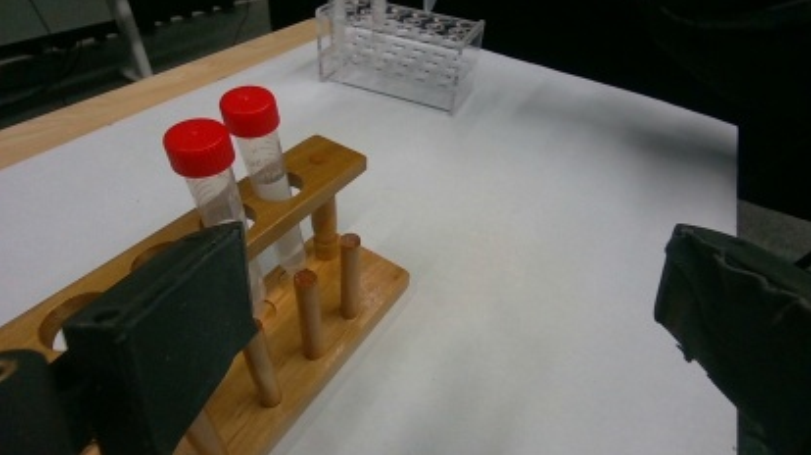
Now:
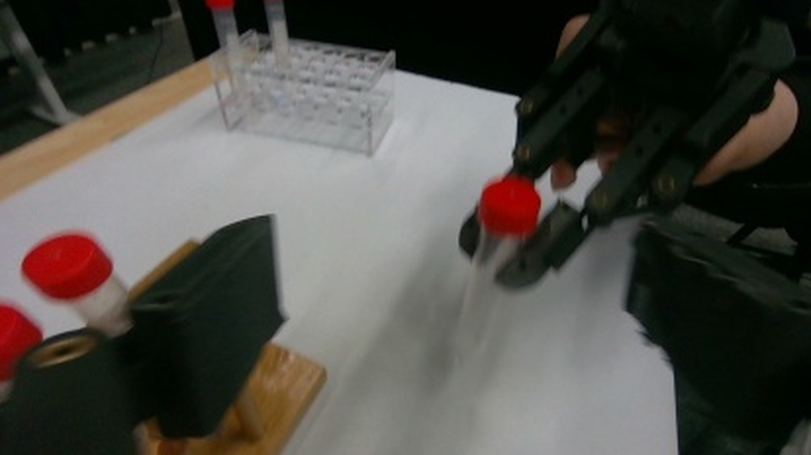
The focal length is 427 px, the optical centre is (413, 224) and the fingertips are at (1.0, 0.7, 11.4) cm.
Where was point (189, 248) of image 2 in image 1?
[314, 138]
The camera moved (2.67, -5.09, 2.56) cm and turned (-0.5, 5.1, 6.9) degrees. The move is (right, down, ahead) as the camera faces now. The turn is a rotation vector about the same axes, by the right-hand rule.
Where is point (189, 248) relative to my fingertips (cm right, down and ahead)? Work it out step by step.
In image 1: (314, 138)
Lens distortion: small
With the camera's turn undone = (314, 138) rotated by (0.5, -5.1, -6.9) degrees = (263, 147)
Parallax in y = 147 - 248 = -101 px
Pixels from centre = 147 - 224 = -77 px
Depth = (focal length * move down - pixels from centre * move ahead) / parallax = (427 * (-5.09) - (-77) * 2.56) / (-101) = (-2173.43 - (-197.12)) / (-101) = -1976.31 / (-101) = 19.6 cm
Right of the camera = (x - centre x) * depth / focal length = (189 - 413) * 19.6 / 427 = -10.3 cm
Down from the camera = (y - centre y) * depth / focal length = (248 - 224) * 19.6 / 427 = 1.1 cm
From the fingertips = (right, down, depth) - fingertips = (-10.3, 1.1, 19.6) - (1.0, 0.7, 11.4) = (-11.3, 0.4, 8.2) cm
Between the fingers? no
